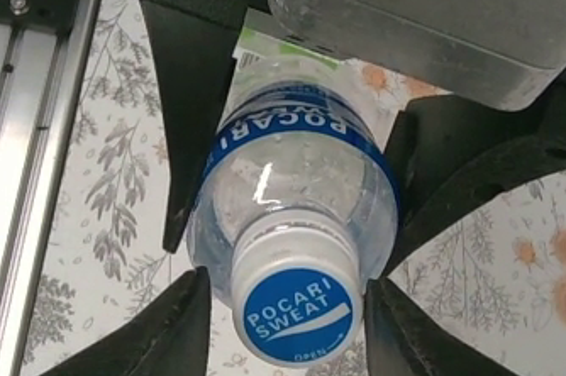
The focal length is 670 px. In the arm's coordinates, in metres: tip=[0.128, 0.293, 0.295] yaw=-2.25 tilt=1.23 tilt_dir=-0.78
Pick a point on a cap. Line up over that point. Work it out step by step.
Cap: at (297, 302)
Spot straight below the gripper: (287, 291)
Offset right in the picture ≈ 0.003 m
Offset up in the picture ≈ -0.003 m
Picture right, in the arm's axes = (cos(yaw), sin(yaw)) = (cos(-2.25), sin(-2.25)) = (-0.628, -0.778)
Picture up, in the arm's axes = (-sin(yaw), cos(yaw)) = (0.778, -0.628)
Move = offset right × picture right + offset up × picture up = 0.003 × (-0.628, -0.778) + (-0.003) × (0.778, -0.628) = (-0.004, 0.000) m
Goal = tip + move = (0.128, 0.293) + (-0.004, 0.000) = (0.124, 0.293) m
Length of the move = √((-0.004)² + 0.000²) = 0.004 m
Lined up before moving (within 0.02 m)? 0.004 < 0.02, so yes
